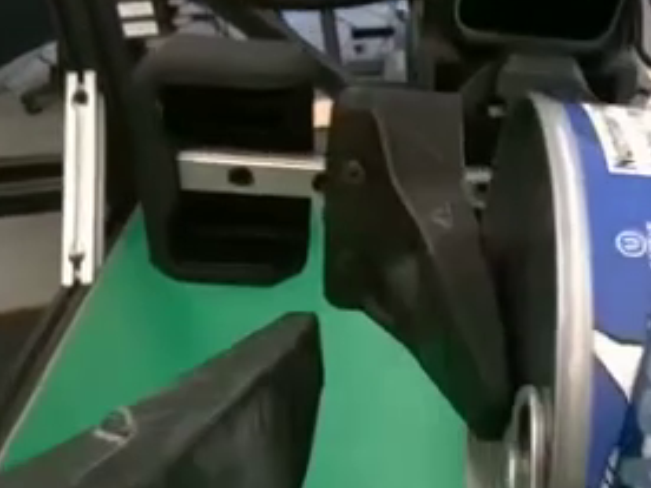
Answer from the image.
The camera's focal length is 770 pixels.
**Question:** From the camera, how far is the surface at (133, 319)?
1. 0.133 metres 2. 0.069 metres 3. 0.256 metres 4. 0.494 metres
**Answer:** 4. 0.494 metres

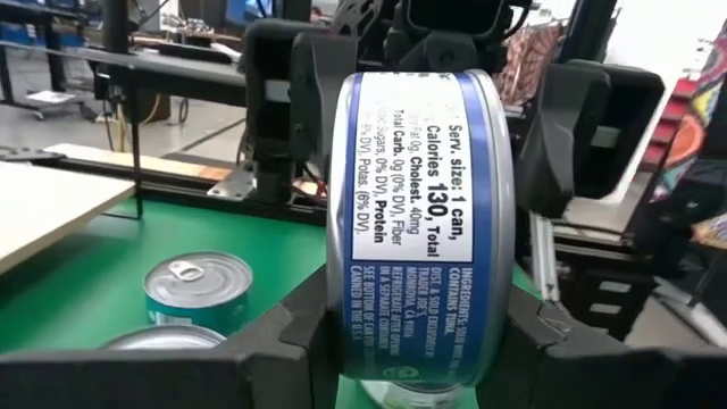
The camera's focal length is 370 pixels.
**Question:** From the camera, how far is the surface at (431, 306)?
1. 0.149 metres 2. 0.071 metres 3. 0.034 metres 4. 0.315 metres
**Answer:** 2. 0.071 metres

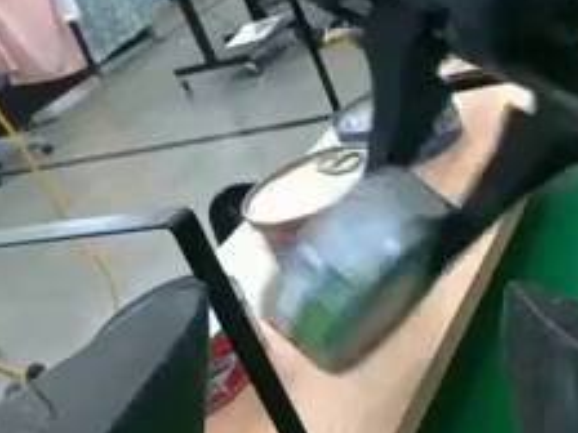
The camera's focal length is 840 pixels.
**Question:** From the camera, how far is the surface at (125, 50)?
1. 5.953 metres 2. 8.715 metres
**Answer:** 1. 5.953 metres

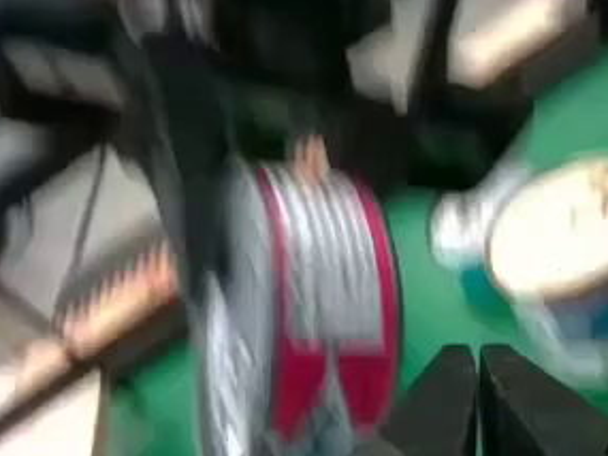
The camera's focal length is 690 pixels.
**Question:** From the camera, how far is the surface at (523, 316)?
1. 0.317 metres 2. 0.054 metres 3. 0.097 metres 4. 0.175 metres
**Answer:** 1. 0.317 metres

